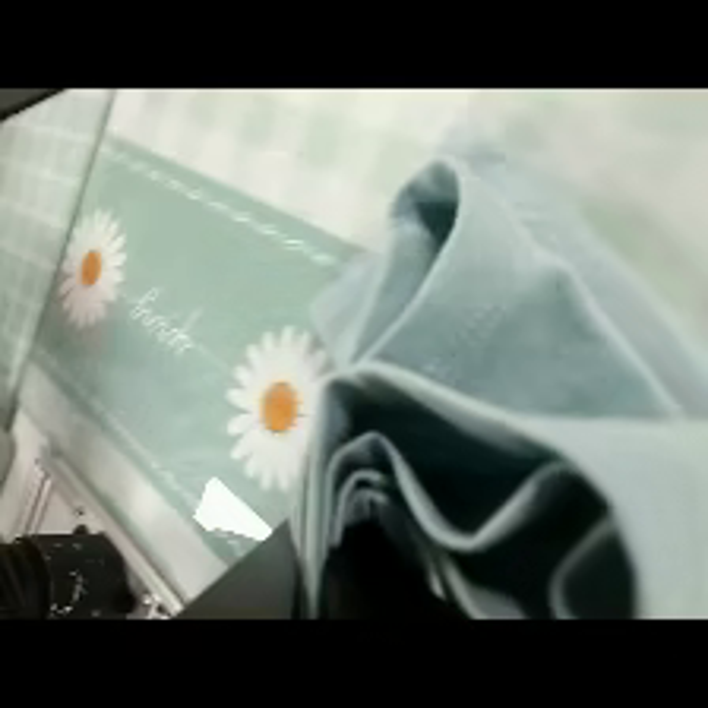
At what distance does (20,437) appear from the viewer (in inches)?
32.22

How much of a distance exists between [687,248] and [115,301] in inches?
20.38

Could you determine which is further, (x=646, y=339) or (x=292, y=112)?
(x=292, y=112)

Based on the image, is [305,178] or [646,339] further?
[305,178]

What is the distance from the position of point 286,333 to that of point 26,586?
0.291m

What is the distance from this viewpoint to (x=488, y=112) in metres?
0.439

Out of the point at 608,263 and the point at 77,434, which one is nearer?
the point at 608,263

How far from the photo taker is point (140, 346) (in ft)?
2.211

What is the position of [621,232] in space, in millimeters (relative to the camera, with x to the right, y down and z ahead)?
(163, -84, 377)

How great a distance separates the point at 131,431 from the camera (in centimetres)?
67.1

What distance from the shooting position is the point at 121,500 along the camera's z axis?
0.670 metres

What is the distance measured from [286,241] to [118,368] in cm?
23.8

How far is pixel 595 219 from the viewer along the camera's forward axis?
387mm

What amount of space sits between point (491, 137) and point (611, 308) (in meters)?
0.135

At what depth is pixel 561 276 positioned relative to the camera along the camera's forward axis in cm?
38.1

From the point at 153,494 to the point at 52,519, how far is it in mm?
174

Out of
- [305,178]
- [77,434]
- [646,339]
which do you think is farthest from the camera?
[77,434]

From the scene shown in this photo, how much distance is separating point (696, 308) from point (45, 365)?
65.5 cm

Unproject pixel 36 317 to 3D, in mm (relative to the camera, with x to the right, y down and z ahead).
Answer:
(-306, -86, 820)

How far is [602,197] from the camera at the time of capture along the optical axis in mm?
386

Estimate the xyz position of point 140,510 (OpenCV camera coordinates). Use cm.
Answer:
(-14.9, 10.5, 64.9)

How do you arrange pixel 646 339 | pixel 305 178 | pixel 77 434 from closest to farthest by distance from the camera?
pixel 646 339, pixel 305 178, pixel 77 434

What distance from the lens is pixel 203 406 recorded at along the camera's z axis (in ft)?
1.971
